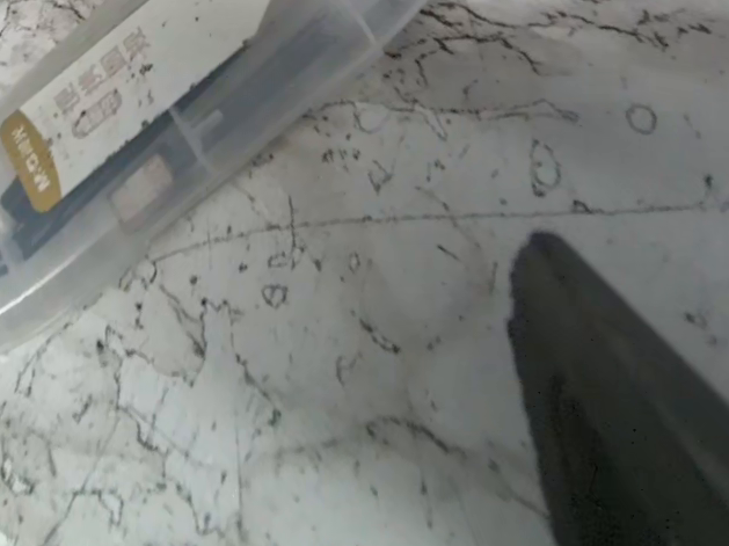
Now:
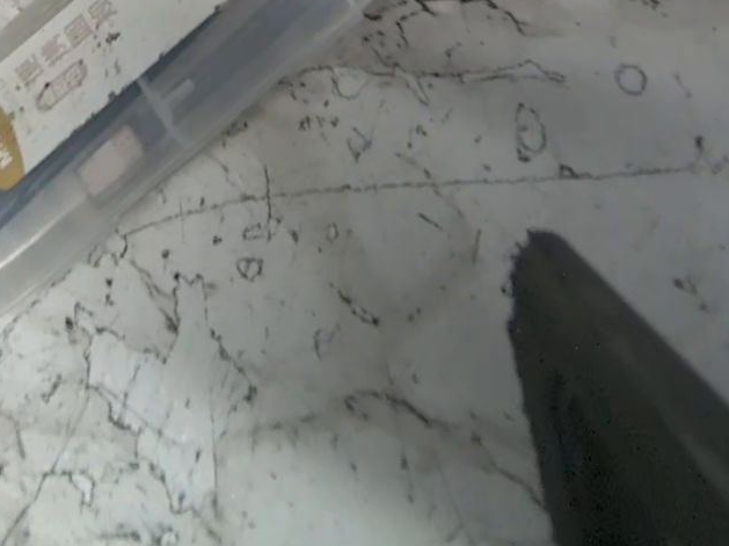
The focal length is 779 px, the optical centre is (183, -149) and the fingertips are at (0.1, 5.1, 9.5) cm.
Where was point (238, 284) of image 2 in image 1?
[263, 311]
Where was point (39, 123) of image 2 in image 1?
[76, 149]
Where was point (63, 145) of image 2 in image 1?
[97, 171]
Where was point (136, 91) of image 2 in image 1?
[167, 120]
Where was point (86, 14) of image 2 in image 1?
[121, 46]
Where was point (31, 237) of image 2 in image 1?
[65, 259]
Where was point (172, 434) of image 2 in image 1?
[198, 456]
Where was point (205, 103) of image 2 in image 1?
[233, 134]
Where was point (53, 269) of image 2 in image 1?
[85, 292]
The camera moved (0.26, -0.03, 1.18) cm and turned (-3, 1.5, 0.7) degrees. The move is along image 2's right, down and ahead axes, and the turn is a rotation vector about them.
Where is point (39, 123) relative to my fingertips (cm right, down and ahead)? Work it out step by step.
Match in image 1: (76, 149)
Lens distortion: small
Corrected for the turn = (76, 149) rotated by (3, -1.5, -0.7) degrees = (61, 106)
Parallax in x = 61 - 39 = 22 px
Pixels from centre = 61 - 183 = -122 px
Depth = (focal length · move right - pixels from centre · move ahead) / parallax = (779 · 0.26 - (-122) · 1.18) / 22 = (202.54 - (-143.96)) / 22 = 346.5 / 22 = 15.8 cm
Right of the camera ≈ -2.9 cm
Down from the camera ≈ 5.2 cm
From the fingertips = (right, down, depth) - fingertips = (-2.9, 5.2, 15.8) - (0.1, 5.1, 9.5) = (-3.0, 0.1, 6.3) cm
Would the fingertips close on that exact spot? no
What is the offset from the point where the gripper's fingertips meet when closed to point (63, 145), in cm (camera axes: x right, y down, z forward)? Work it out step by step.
Match in image 1: (97, 171)
Lens distortion: small
Corrected for the turn = (97, 171) rotated by (3, -1.5, -0.7) degrees = (82, 126)
Parallax in x = 82 - 63 = 19 px
Pixels from centre = 82 - 183 = -101 px
Depth = (focal length · move right - pixels from centre · move ahead) / parallax = (779 · 0.26 - (-101) · 1.18) / 19 = (202.54 - (-119.18)) / 19 = 321.72 / 19 = 16.9 cm
Right of the camera ≈ -2.6 cm
Down from the camera ≈ 6.0 cm
From the fingertips = (right, down, depth) - fingertips = (-2.6, 6.0, 16.9) - (0.1, 5.1, 9.5) = (-2.7, 0.9, 7.4) cm
Would the fingertips close on that exact spot? no
